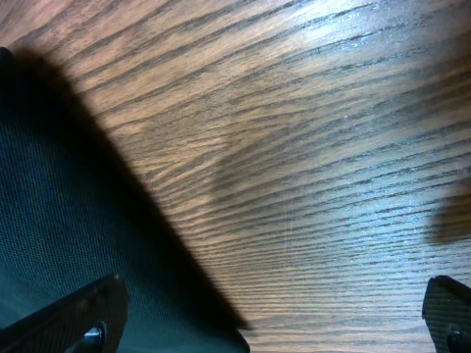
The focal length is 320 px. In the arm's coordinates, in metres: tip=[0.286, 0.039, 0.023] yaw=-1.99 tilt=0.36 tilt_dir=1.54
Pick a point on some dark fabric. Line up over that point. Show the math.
Dark fabric: pixel (61, 229)
Where the gripper would land: (304, 223)
Offset right in the picture ≈ -0.100 m
Offset up in the picture ≈ -0.012 m
Picture right, in the arm's axes = (cos(yaw), sin(yaw)) = (cos(-1.99), sin(-1.99)) = (-0.407, -0.913)
Picture up, in the arm's axes = (-sin(yaw), cos(yaw)) = (0.913, -0.407)
Move = offset right × picture right + offset up × picture up = -0.100 × (-0.407, -0.913) + (-0.012) × (0.913, -0.407) = (0.030, 0.096) m
New position = tip + move = (0.286, 0.039) + (0.030, 0.096) = (0.316, 0.135) m
Length of the move = √(0.030² + 0.096²) = 0.101 m
Already lined up (within 0.02 m)? 0.101 ≥ 0.02, so no
